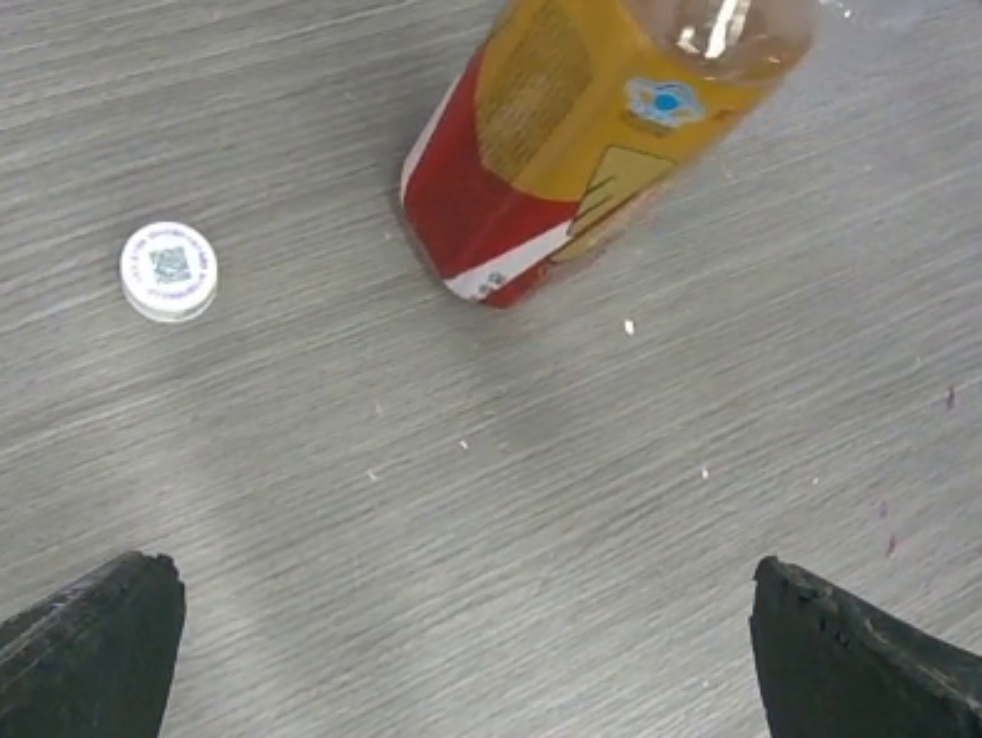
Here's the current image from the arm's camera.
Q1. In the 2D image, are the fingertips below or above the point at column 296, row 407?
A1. below

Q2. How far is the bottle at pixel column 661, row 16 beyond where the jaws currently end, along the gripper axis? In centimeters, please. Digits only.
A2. 12.7

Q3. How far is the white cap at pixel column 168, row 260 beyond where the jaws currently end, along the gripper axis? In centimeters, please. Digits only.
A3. 16.4

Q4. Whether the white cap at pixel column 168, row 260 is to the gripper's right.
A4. no

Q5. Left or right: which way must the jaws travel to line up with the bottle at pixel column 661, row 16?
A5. right

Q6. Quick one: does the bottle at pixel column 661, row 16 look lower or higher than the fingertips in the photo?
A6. higher

